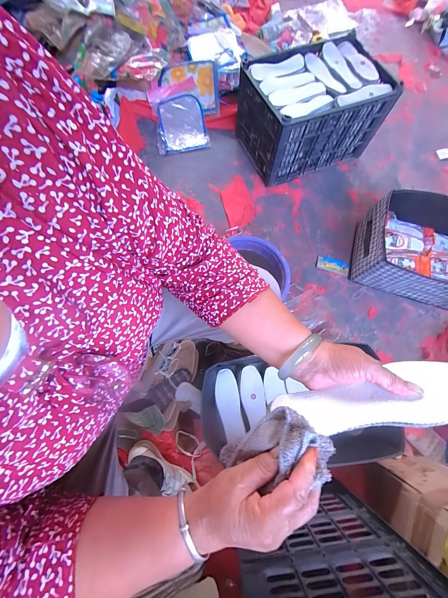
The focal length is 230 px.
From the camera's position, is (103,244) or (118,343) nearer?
(103,244)

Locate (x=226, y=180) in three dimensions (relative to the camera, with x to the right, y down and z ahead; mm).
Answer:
(10, -534, 1056)

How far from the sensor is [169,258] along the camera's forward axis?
27.2 centimetres

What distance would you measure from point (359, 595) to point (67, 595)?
35.8 centimetres

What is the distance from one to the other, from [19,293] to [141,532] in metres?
0.24

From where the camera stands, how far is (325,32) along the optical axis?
1408 mm

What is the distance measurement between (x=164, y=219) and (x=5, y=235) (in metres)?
0.13

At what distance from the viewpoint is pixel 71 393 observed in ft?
0.70

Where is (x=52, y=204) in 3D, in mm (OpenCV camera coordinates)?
(-123, -68, 167)

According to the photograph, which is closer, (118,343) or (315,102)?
(118,343)

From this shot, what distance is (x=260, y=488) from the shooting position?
0.735ft

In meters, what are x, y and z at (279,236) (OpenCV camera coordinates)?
(0.225, -0.256, 0.954)

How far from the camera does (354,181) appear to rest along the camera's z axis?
102.4 cm

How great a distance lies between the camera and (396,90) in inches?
32.16

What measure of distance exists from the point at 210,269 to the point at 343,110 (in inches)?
35.67

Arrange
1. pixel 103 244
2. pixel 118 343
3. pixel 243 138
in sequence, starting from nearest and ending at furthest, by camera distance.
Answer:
pixel 103 244 < pixel 118 343 < pixel 243 138

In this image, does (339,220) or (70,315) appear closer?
(70,315)

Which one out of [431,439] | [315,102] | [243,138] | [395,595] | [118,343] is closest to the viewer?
[118,343]

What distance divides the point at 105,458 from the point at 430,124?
185.2cm

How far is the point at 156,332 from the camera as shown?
1.437ft

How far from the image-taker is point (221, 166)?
3.567ft

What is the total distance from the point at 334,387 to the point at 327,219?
0.87 meters

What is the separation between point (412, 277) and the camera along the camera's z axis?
715 mm
